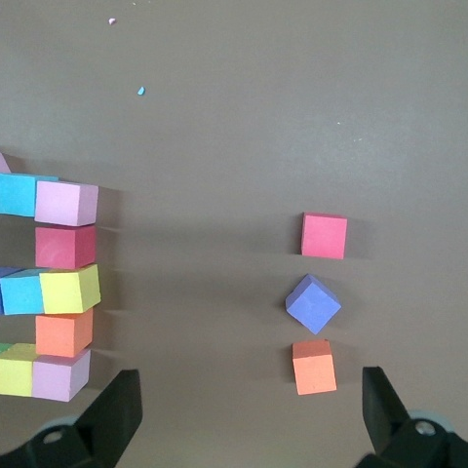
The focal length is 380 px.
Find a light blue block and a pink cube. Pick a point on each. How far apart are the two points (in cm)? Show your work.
Light blue block: at (14, 189), depth: about 53.8 cm
Pink cube: at (65, 204), depth: about 53.8 cm
Gap in the image plane: about 7.8 cm
Depth gap = 53.8 - 53.8 = 0.0 cm
Total distance = sqrt(gap in the image plane^2 + depth gap^2) = sqrt(7.8^2 + 0.0^2) = 7.8 cm
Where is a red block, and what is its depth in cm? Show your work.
Location: (65, 248)
Edges: (65, 226), (66, 268)
Apparent size = sqrt((66 - 65)^2 + (268 - 226)^2) = 42 px
True size: about 6.2 cm
Depth = focal length * true size / apparent size = 380 * 6.2 / 42 = 56.1 cm
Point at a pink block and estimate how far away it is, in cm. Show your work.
Location: (324, 239)
Edges: (303, 233), (345, 237)
Apparent size = sqrt((345 - 303)^2 + (237 - 233)^2) = 42 px
True size: about 6.1 cm
Depth = focal length * true size / apparent size = 380 * 6.1 / 42 = 55.2 cm
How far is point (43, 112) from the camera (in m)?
0.580
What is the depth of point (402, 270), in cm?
60.4
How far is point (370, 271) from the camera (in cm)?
60.5
